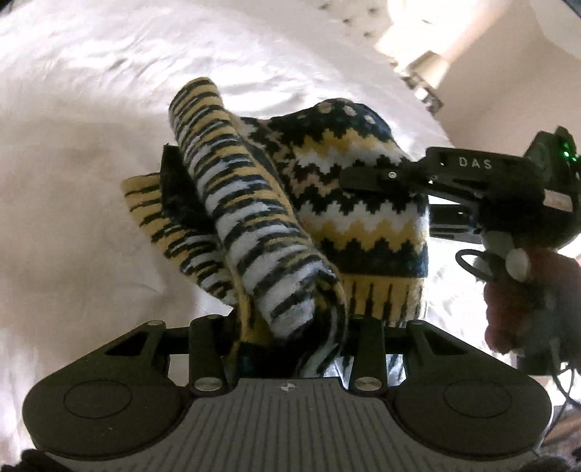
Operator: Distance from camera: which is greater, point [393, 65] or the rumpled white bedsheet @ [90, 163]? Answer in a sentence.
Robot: Between the rumpled white bedsheet @ [90, 163] and point [393, 65], the one that lies farther from the camera is point [393, 65].
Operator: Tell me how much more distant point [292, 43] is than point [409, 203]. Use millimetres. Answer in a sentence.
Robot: Compared with point [409, 203], point [292, 43] is farther from the lens by 481 mm.
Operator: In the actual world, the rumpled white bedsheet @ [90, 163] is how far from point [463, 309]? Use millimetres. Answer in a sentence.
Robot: The Euclidean distance from the rumpled white bedsheet @ [90, 163] to point [463, 309] measures 595 mm.
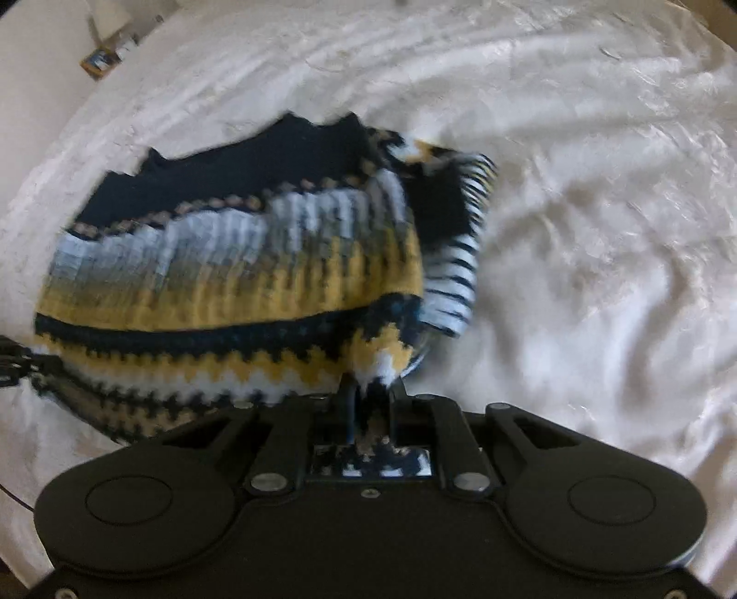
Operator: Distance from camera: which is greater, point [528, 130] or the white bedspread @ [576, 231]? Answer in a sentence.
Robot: Between the white bedspread @ [576, 231] and point [528, 130], the one that lies farther from the camera is point [528, 130].
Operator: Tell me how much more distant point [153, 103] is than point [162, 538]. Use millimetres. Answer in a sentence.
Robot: Compared with point [162, 538], point [153, 103] is farther from the lens by 367 mm.
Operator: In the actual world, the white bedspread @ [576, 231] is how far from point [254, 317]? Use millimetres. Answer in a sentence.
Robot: The Euclidean distance from the white bedspread @ [576, 231] to point [254, 317] measures 184 mm.
